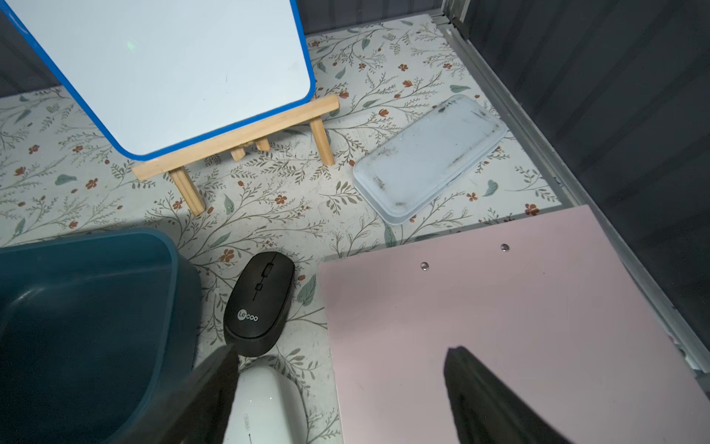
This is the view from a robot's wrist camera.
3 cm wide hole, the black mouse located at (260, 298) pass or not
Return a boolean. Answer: False
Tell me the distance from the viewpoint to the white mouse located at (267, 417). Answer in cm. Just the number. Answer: 20.2
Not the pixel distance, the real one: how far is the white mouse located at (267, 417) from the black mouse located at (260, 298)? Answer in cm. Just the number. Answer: 9.1
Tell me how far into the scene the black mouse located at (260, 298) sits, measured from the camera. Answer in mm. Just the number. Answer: 246
